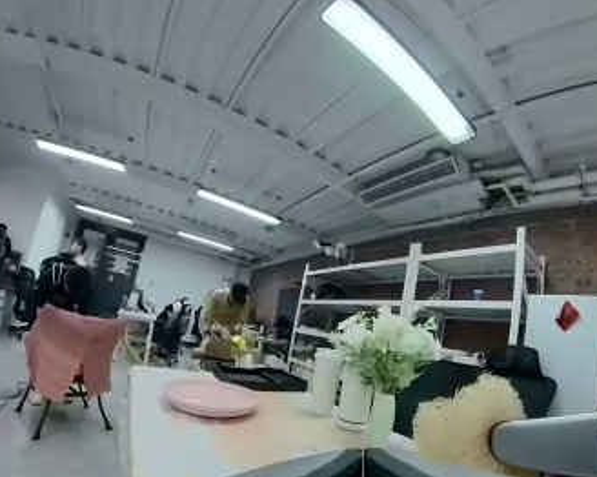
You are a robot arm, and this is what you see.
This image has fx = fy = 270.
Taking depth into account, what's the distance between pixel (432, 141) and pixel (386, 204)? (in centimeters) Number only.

97.0

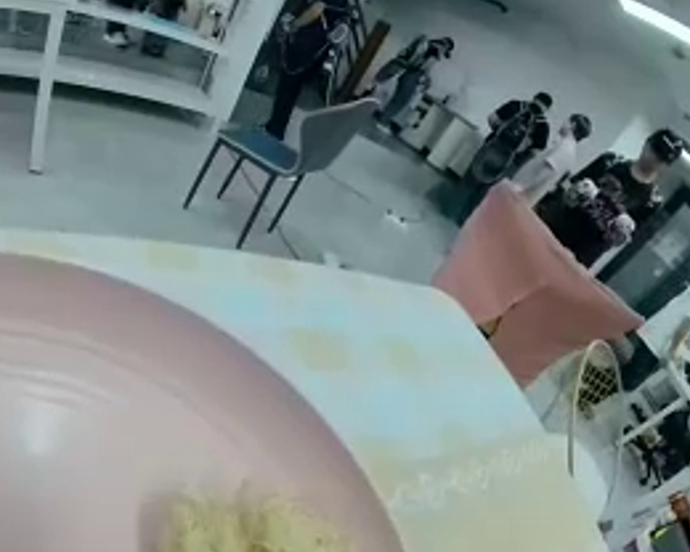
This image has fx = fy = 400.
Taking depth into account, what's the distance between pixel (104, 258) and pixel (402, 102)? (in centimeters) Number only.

606.1

